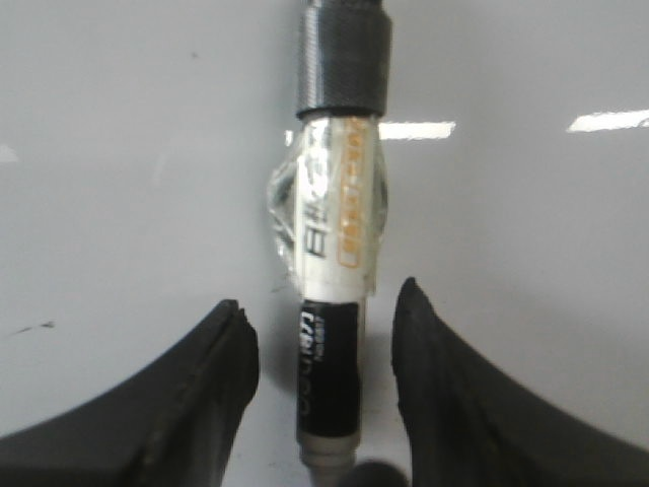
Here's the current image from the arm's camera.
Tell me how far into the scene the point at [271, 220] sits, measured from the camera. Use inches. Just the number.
5.2
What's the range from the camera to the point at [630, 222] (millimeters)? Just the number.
145
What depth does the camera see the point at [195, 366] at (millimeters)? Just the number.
85
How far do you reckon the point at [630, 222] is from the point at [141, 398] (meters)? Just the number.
0.138
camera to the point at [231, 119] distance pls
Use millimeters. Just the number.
128
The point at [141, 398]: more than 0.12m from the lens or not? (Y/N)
N.
